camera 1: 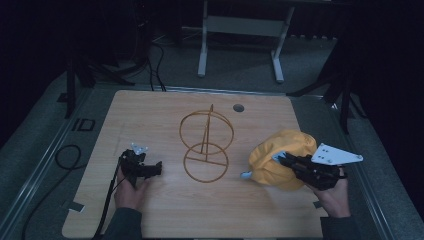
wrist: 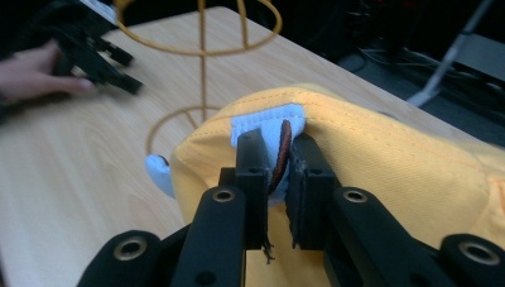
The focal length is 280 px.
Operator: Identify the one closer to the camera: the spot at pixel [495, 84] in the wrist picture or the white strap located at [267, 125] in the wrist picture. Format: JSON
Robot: {"result": "white strap located at [267, 125] in the wrist picture"}
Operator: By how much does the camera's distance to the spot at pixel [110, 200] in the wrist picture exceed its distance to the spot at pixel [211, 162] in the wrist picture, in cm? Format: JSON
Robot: {"result_cm": 17.8}
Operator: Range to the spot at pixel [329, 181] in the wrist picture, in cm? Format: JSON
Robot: {"result_cm": 7.5}
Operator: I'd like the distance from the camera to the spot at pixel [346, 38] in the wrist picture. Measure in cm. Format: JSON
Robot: {"result_cm": 179.7}
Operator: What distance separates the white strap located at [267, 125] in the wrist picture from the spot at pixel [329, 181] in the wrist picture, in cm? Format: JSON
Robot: {"result_cm": 3.8}
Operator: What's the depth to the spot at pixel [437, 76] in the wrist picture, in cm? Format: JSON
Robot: {"result_cm": 152.4}
